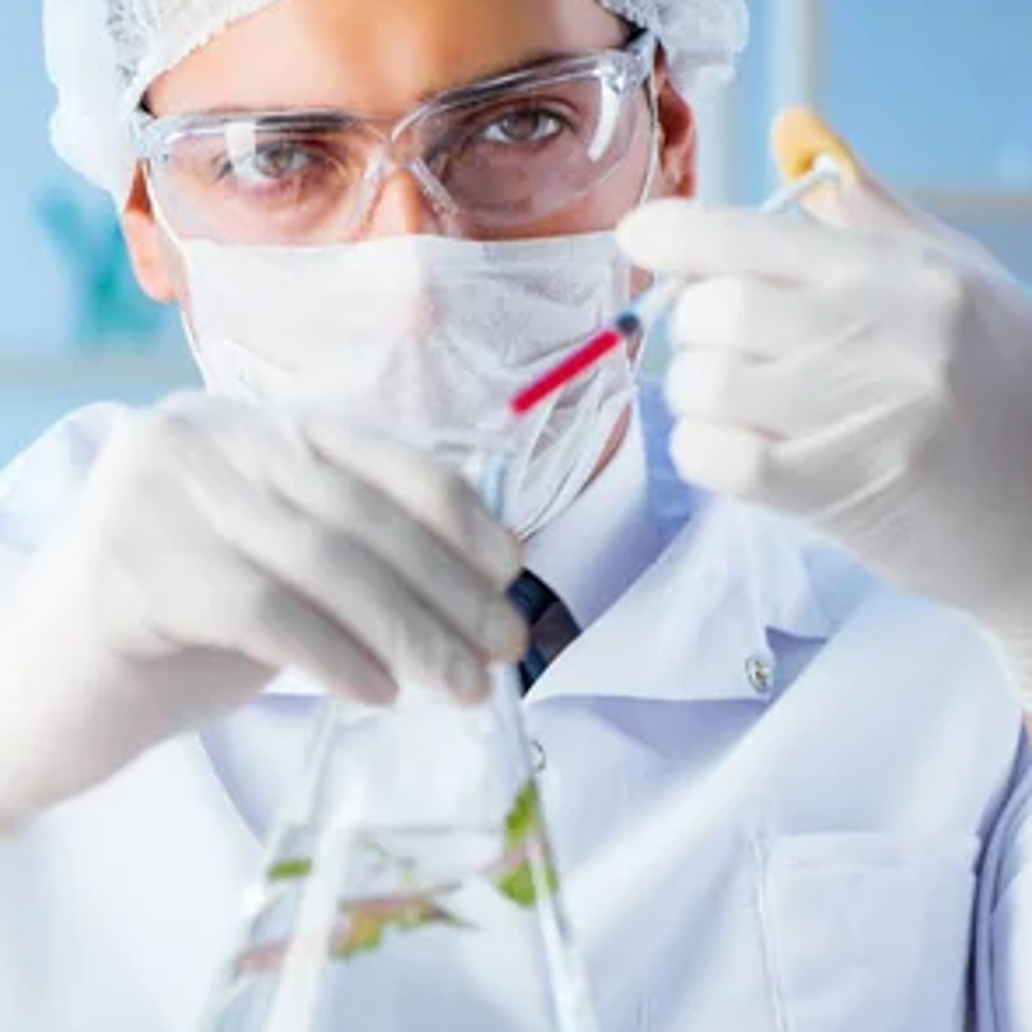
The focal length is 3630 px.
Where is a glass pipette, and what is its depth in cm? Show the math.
Position in the image: (655, 302)
Endpoints: (512, 411), (837, 162)
Span in the image = √((837 - 512)² + (411 - 162)²) = 409 px
True span ≈ 11.4 cm
Distance from the camera = focal length · true span / span in the image = 3630 · 11.4 / 409 = 101.2 cm
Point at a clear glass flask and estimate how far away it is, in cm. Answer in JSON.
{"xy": [407, 946], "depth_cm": 91.2}
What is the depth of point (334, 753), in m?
0.939
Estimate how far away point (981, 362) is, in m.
1.125
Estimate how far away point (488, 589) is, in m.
0.991
